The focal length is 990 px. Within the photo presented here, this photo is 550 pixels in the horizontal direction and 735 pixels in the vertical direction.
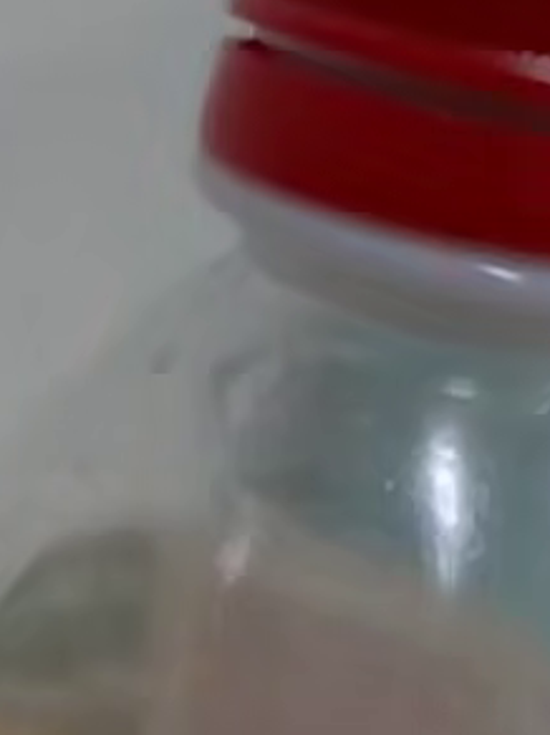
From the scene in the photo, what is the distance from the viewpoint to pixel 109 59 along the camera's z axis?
0.294m

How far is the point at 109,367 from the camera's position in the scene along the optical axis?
1.085 ft

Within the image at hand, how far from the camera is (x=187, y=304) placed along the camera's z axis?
1.082 feet

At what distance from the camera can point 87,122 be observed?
29.8 centimetres

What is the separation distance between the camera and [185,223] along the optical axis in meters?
0.321

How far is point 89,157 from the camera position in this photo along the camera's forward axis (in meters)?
0.302

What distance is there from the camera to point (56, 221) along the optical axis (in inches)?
12.06
